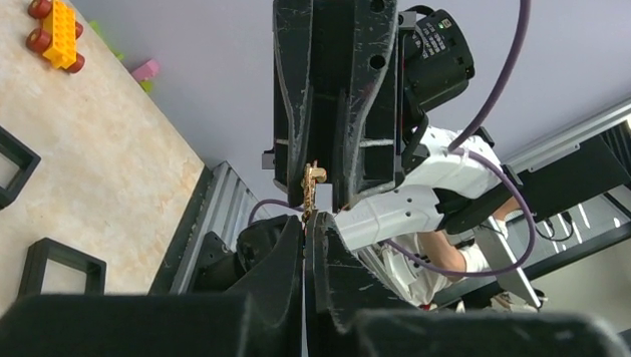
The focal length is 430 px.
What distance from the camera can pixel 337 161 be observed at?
0.177 meters

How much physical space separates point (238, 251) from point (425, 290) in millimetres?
1223

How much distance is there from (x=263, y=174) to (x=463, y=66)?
2.003 feet

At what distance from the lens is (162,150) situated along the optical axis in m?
0.668

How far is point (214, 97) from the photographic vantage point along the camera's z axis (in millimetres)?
794

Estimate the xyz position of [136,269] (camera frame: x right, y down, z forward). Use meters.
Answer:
(-0.206, 0.104, 0.498)

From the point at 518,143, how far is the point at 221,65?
58.4 centimetres

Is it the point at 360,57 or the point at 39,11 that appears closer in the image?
the point at 360,57

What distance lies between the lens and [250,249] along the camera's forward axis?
0.532m

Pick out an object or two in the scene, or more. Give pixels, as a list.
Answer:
- brooch [312,188]

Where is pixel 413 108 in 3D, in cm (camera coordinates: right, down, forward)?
(7.3, -5.2, 32.4)

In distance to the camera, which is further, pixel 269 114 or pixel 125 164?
pixel 269 114

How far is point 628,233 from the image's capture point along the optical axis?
4.276 m

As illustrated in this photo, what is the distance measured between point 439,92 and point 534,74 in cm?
56.3

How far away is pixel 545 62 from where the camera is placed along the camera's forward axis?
2.509ft

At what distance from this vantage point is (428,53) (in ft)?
0.991

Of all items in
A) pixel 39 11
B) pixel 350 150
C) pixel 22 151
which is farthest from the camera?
pixel 39 11

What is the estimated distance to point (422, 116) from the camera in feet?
1.151
